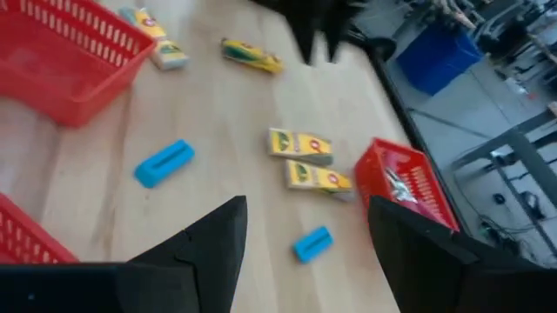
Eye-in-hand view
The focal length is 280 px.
Confirm or deny: the blue block at (157, 168) is wider than 4.5 cm. Format: JSON Answer: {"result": false}
How long is the blue block at (157, 168) in reality in centimetres? Format: JSON Answer: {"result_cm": 5.8}
Check which of the blue block at (157, 168) and the yellow crayon box at (292, 144) is farther from the camera. Format: JSON Answer: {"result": "yellow crayon box"}
